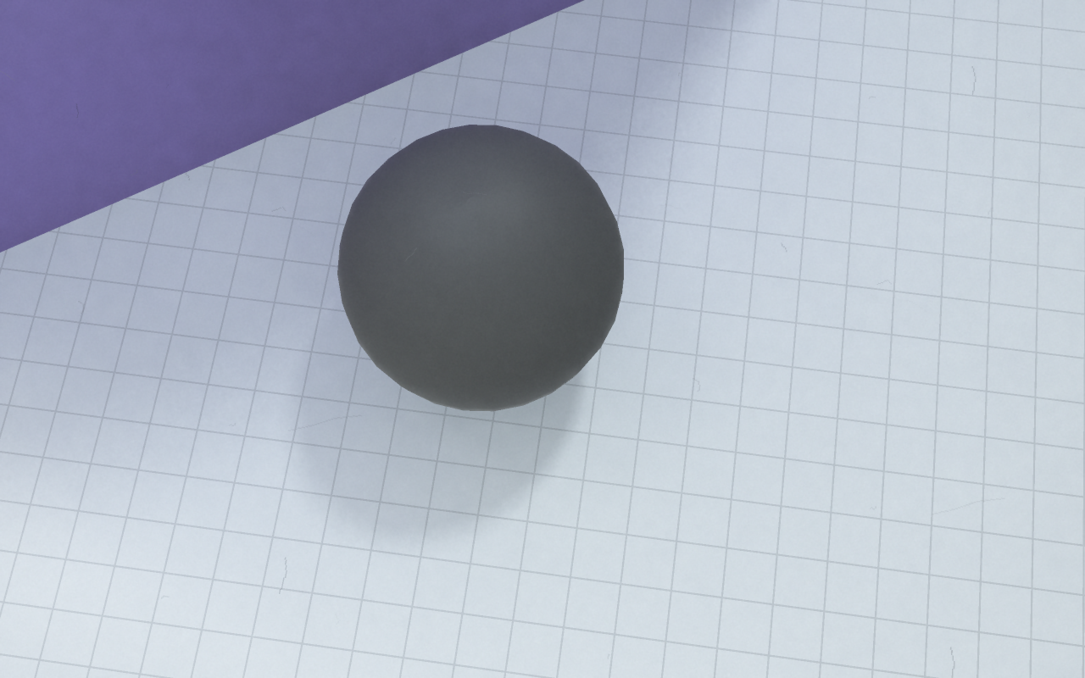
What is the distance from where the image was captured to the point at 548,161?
12.85 inches

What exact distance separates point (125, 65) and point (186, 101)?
0.083 feet

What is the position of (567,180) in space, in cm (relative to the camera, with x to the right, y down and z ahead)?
(0.6, -3.5, 32.5)

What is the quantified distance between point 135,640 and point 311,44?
151mm

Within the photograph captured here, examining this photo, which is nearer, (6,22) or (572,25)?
(6,22)

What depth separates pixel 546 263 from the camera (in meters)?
0.315

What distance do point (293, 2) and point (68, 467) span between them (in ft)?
0.414

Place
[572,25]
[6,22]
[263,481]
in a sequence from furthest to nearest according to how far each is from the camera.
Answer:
[572,25] → [263,481] → [6,22]

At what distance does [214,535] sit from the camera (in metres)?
0.357

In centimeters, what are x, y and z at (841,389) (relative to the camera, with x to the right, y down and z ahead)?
(7.5, 1.3, 36.9)

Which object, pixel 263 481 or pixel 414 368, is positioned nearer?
pixel 414 368

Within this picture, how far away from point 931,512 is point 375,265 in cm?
14.7

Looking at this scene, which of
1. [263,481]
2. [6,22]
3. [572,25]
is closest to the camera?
[6,22]

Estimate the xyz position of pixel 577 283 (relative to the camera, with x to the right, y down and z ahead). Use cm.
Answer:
(0.8, -1.2, 32.0)

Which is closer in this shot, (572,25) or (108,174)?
(108,174)

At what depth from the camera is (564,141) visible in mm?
395

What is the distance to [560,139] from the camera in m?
0.395

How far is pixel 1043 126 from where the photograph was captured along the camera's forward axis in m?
0.395

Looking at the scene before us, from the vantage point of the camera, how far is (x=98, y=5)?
0.321 m

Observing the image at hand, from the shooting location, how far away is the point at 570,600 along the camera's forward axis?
1.148 feet

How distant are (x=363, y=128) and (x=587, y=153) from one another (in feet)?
0.199

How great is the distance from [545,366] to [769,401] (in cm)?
7.0

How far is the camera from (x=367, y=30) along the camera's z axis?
1.232 ft
